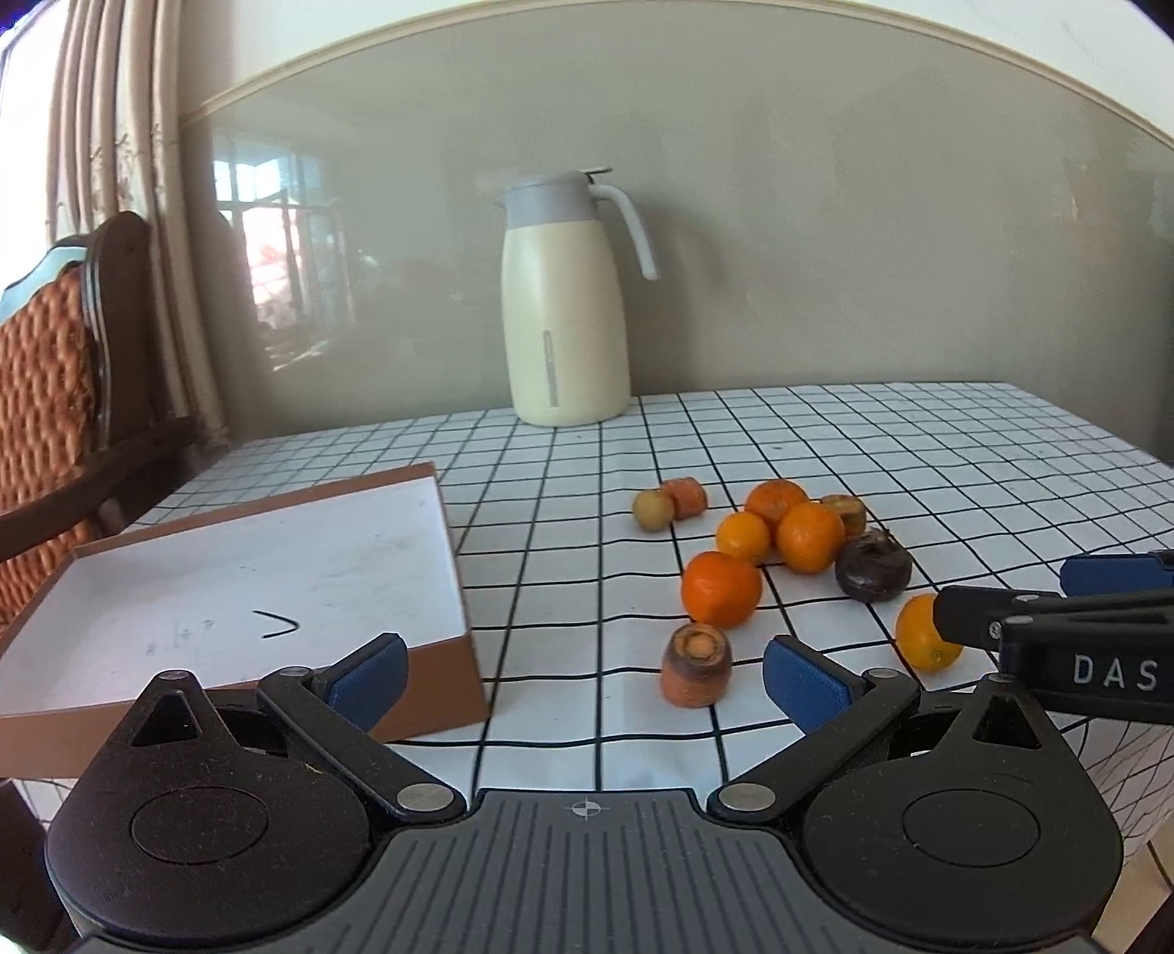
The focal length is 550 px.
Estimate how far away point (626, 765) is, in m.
0.194
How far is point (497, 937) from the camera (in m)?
0.039
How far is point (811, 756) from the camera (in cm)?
6.7
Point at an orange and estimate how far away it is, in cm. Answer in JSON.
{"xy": [719, 584], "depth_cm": 25.2}
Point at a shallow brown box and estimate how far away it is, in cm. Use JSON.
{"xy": [234, 594], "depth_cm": 32.0}
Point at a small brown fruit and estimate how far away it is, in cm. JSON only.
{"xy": [650, 505], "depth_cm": 35.3}
